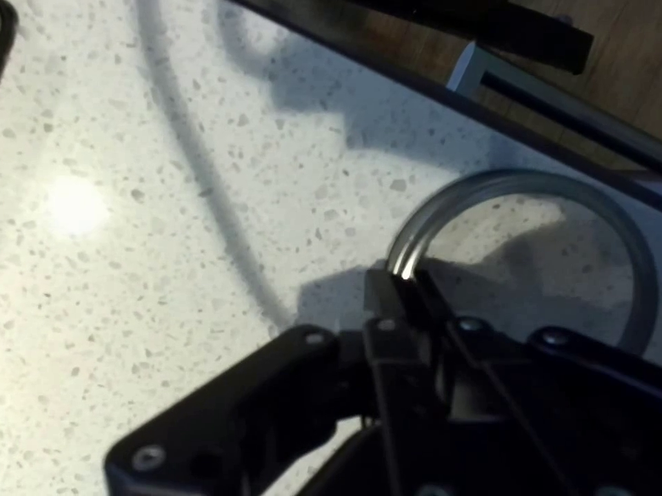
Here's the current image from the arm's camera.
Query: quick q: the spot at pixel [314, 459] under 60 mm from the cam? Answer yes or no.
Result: No.
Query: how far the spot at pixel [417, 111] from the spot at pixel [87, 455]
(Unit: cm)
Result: Around 16.7 cm, point to point.
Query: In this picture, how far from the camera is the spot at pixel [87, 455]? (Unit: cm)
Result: About 17.6 cm.
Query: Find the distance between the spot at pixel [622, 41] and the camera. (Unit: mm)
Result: Close to 1114 mm.
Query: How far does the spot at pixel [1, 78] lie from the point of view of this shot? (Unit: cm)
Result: 15.2 cm, roughly.
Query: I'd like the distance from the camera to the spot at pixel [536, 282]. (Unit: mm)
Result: I'd estimate 191 mm.
